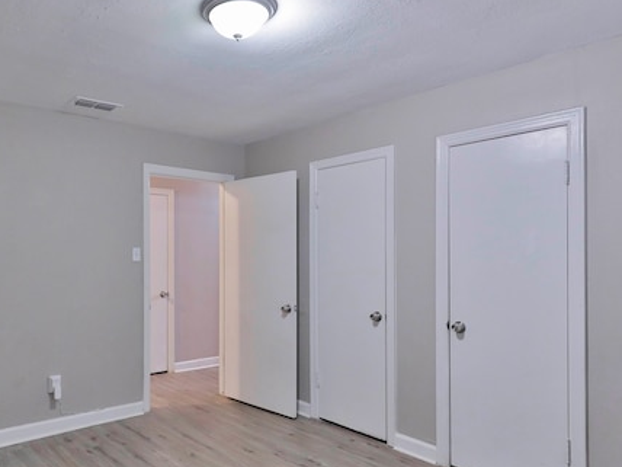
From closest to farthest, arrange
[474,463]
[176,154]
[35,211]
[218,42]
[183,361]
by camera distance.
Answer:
1. [218,42]
2. [474,463]
3. [35,211]
4. [176,154]
5. [183,361]

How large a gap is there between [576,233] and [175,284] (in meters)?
4.36

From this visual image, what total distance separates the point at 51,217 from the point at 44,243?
0.21m

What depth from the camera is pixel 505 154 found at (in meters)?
2.91

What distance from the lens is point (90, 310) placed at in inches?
149

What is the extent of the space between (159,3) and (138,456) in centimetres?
279

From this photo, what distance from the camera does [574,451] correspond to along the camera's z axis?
255cm

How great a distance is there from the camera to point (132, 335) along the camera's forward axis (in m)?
4.02

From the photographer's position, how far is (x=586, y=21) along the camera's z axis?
2367 mm

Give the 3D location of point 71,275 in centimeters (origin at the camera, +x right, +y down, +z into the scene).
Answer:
(-191, 34, 370)

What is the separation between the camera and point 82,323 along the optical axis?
3732 mm

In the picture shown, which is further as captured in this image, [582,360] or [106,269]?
[106,269]

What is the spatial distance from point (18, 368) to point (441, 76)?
11.8 feet

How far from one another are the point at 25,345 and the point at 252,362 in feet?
6.12

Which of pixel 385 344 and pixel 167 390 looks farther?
pixel 167 390

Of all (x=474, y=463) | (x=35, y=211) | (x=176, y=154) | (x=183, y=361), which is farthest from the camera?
(x=183, y=361)

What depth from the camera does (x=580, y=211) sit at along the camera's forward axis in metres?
2.59

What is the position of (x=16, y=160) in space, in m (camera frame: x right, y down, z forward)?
(-2.19, -0.54, 3.46)

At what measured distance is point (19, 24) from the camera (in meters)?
2.23

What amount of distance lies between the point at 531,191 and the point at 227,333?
3.00m

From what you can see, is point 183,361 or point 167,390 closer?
point 167,390

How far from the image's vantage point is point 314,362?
4.00 metres

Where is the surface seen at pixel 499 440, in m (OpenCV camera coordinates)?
(1.11, 1.23, 2.86)
